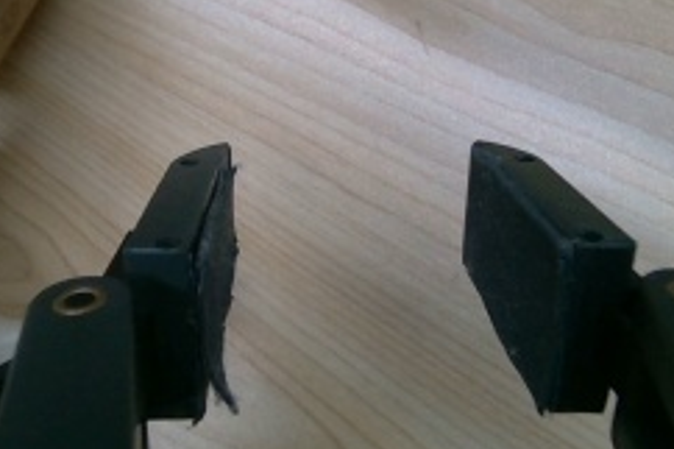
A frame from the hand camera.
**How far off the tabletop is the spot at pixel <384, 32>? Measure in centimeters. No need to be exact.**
Approximately 0 cm

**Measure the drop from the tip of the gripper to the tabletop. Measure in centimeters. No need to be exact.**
Approximately 4 cm

